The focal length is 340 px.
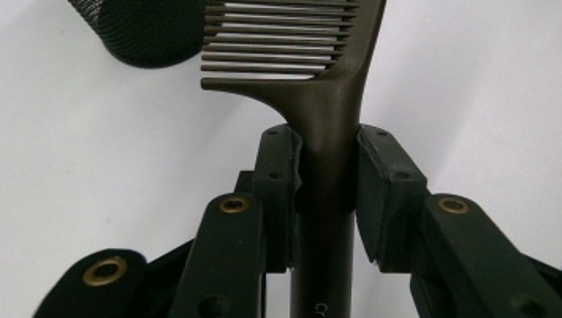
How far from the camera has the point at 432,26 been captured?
0.210m

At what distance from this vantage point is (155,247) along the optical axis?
0.178 m

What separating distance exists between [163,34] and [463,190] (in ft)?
0.603

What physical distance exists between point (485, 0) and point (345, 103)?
187mm

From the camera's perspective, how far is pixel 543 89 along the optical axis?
0.617 feet

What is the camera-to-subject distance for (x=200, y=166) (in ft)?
0.627

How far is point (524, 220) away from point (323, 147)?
0.133m

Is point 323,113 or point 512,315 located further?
point 323,113

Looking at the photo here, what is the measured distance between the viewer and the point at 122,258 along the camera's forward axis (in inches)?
2.51

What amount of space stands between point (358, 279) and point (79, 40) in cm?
22.7

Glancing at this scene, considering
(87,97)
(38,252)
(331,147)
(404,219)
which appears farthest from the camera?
(87,97)

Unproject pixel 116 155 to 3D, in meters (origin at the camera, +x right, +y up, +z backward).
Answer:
(-0.092, 0.002, -0.198)

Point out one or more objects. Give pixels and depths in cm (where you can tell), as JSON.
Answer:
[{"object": "comb", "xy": [314, 59], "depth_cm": 9.7}, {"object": "black mesh cup", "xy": [140, 11]}]

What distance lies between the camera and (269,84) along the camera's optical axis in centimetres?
9.5

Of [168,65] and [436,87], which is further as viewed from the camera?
[168,65]

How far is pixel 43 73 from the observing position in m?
0.224

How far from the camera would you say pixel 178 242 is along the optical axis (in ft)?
0.582

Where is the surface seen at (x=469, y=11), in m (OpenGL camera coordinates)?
(0.121, 0.095, -0.212)
